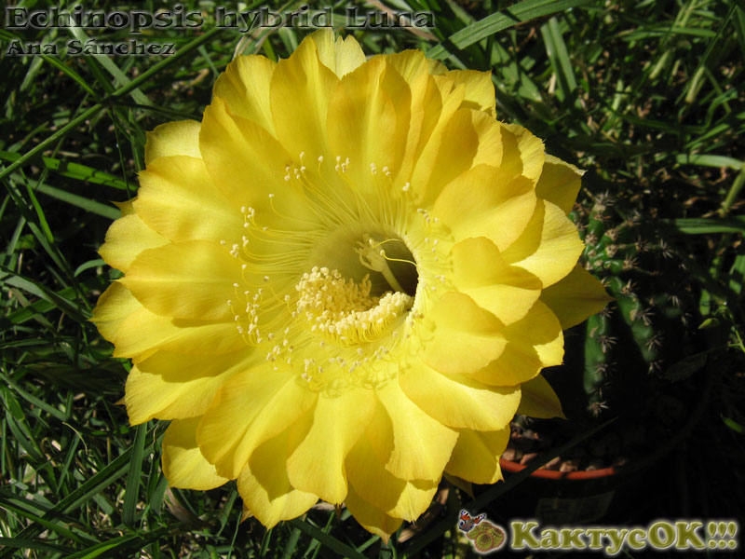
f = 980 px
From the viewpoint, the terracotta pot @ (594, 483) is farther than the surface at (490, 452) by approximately 2.2 inches.
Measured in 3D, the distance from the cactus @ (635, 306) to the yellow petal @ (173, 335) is 5.6 inches.
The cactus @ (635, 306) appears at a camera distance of 12.1 inches.
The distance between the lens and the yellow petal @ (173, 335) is 11.7 inches.
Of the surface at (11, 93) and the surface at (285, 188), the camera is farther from the surface at (11, 93).
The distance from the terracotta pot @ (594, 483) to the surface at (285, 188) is 5.5 inches.
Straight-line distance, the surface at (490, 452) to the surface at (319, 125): 4.3 inches.
